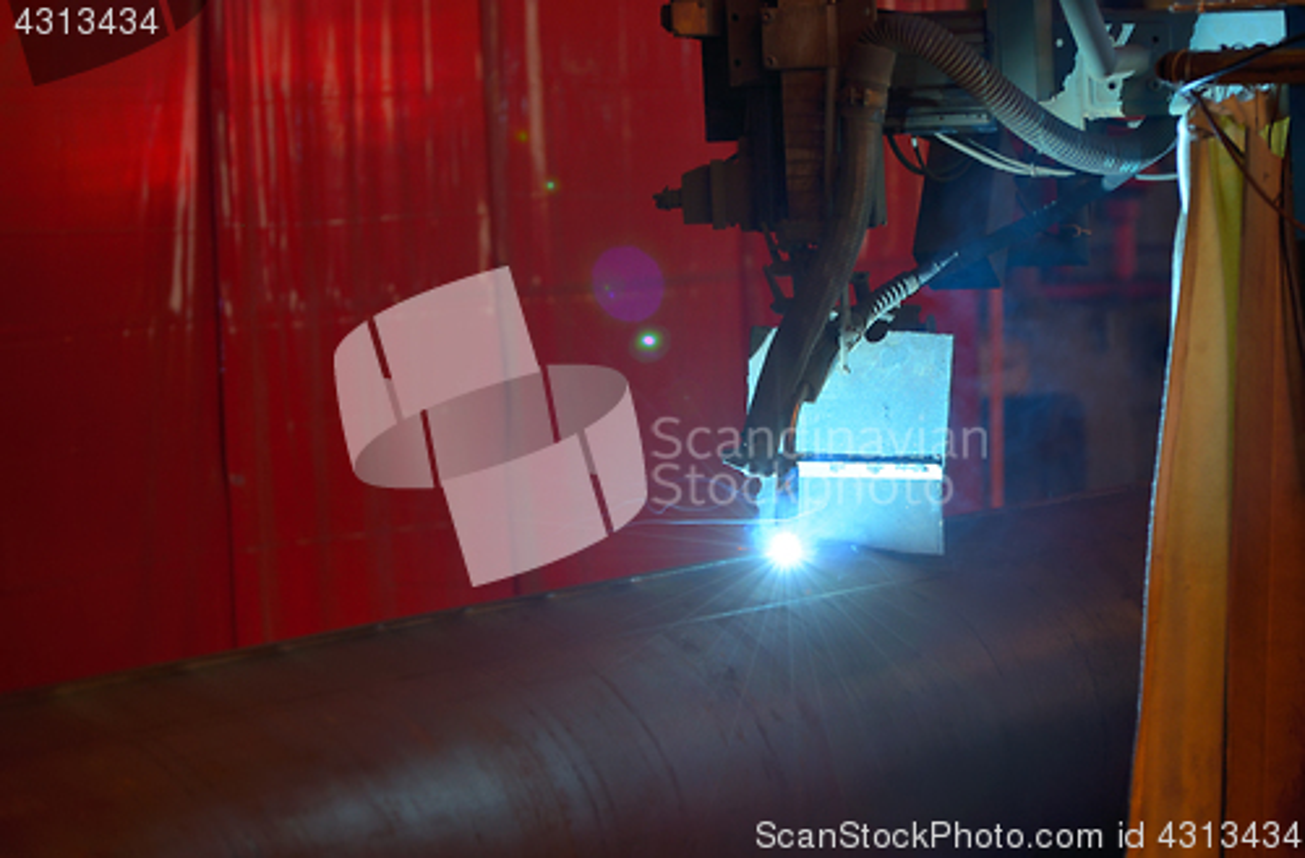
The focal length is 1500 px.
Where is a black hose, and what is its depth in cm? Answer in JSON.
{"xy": [826, 264], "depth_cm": 148.9}
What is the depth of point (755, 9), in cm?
151.4
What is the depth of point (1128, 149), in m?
1.602
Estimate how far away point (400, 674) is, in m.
1.351
